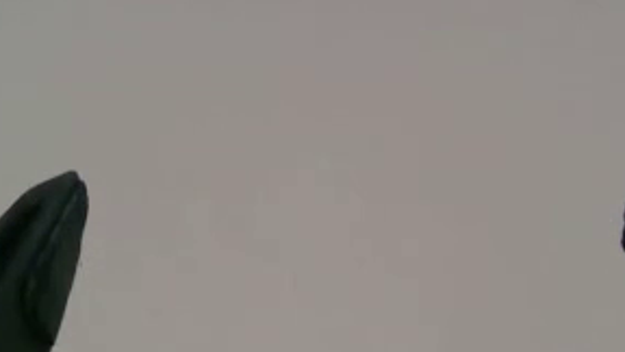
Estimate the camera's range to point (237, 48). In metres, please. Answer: Approximately 0.581 m.
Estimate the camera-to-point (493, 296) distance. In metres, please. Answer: Somewhere near 0.353 m.
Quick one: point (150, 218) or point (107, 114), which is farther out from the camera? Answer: The more distant is point (107, 114).
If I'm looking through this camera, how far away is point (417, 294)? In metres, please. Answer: It's roughly 0.354 m from the lens.
